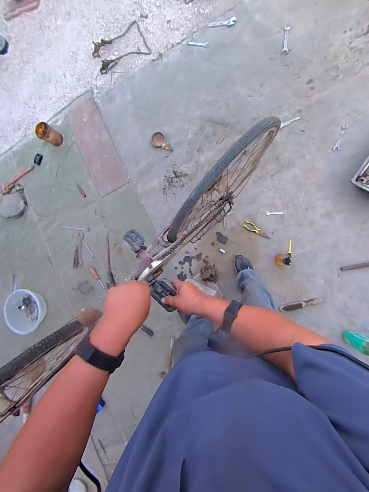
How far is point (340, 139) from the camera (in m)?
1.105
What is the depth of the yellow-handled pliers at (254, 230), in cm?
119.1
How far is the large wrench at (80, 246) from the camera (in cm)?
143.1
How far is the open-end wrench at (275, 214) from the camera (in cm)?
118.0
